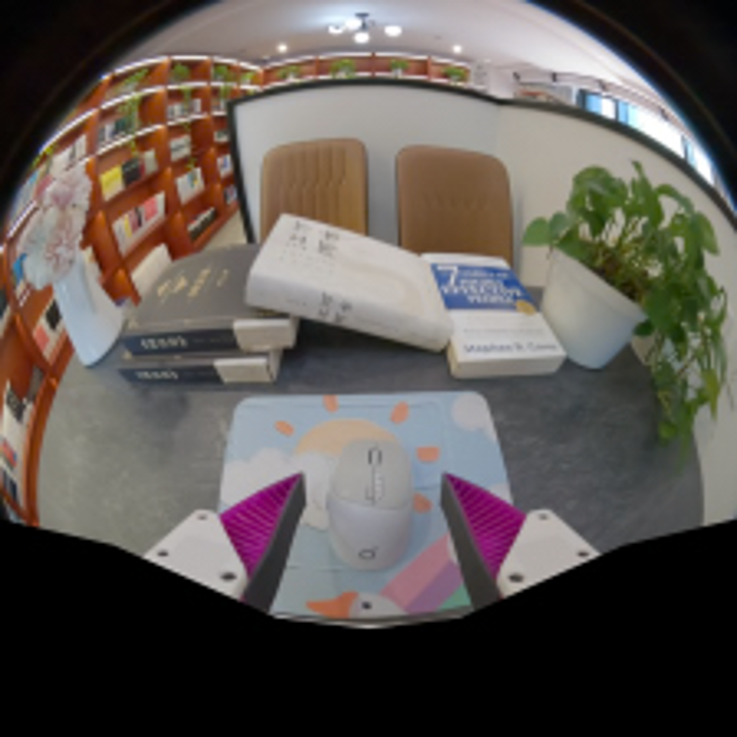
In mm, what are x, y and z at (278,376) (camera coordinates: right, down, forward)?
(-97, 10, 297)

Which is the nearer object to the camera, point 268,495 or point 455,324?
point 268,495

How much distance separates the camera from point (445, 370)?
0.991ft

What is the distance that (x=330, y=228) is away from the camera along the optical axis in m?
0.336

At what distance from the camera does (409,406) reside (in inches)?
10.78

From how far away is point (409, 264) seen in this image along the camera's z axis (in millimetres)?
353

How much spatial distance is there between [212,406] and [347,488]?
179 mm

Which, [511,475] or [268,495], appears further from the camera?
[511,475]

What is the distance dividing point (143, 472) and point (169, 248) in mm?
2394

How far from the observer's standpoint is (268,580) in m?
0.075

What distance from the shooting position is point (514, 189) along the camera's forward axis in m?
0.855

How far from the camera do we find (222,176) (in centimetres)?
227.6

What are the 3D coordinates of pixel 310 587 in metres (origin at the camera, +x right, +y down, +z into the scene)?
(-0.045, 0.167, 0.167)

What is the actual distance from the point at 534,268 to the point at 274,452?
40.20 inches

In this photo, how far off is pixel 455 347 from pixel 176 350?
31.0 centimetres

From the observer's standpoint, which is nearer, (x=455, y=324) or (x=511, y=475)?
(x=511, y=475)

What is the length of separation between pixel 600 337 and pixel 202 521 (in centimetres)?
39.4

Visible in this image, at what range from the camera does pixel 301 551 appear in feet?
0.613

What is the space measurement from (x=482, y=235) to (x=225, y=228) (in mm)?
2689

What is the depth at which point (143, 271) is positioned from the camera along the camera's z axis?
4.725 feet

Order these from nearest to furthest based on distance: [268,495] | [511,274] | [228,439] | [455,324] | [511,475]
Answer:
[268,495]
[511,475]
[228,439]
[455,324]
[511,274]

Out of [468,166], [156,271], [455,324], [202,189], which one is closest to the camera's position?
[455,324]

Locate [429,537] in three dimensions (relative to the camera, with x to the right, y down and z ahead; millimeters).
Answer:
(47, 134, 195)
